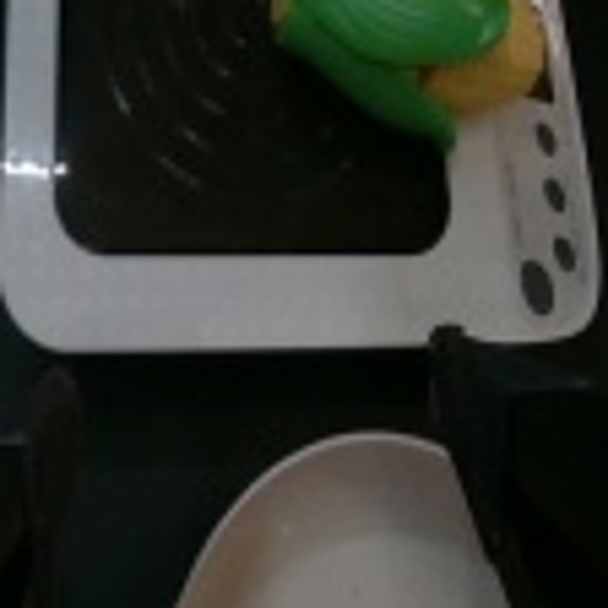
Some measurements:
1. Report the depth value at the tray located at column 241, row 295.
9.4in, roughly.
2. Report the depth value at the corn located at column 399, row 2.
9.0in, roughly.
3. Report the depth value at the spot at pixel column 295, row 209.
10.0in, roughly.
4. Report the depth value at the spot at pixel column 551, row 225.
11.2in, roughly.
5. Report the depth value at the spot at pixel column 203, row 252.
9.6in, roughly.
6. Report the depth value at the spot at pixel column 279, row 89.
10.4in, roughly.
